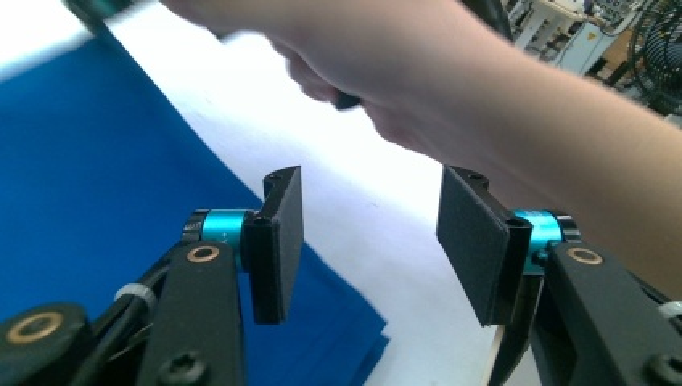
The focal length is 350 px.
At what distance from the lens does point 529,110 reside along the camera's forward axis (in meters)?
0.13

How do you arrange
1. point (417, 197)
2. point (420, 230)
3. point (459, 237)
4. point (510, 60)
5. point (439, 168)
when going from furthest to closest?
point (439, 168), point (417, 197), point (420, 230), point (510, 60), point (459, 237)

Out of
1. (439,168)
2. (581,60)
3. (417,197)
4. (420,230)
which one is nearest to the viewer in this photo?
(420,230)

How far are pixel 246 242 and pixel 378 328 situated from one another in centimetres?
11.6

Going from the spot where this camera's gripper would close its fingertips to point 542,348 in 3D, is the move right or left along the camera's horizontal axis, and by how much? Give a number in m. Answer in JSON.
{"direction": "right", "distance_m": 0.033}

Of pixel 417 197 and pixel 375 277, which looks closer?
pixel 375 277

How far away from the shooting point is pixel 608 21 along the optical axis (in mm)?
1939

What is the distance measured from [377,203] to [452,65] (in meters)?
0.13

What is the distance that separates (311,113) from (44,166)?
0.19 metres

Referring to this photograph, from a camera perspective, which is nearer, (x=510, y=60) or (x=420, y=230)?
(x=510, y=60)

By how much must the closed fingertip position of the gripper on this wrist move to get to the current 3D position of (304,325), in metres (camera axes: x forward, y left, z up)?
(0.048, 0.027, -0.055)

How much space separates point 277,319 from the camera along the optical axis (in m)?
0.08

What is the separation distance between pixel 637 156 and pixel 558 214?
0.227ft

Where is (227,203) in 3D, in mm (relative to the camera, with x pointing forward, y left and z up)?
(196, 63, -7)

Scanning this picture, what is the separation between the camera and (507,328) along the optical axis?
3.23 inches

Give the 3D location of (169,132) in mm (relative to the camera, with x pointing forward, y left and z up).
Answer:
(209, 102, 36)

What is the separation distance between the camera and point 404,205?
259 mm

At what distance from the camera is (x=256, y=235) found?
7.7cm

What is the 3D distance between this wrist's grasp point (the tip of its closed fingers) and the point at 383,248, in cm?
11.0

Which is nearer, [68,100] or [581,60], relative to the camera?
[68,100]

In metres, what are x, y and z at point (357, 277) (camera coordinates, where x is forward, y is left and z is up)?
(0.193, -0.010, -0.047)

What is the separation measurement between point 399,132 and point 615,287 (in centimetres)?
12.2

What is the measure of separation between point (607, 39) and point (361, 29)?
250.7 centimetres

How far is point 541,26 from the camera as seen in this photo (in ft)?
7.04

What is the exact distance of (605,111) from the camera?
0.419 feet

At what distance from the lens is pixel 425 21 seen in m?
0.14

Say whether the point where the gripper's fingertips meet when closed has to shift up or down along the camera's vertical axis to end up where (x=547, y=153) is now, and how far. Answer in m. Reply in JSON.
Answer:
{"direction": "up", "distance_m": 0.022}
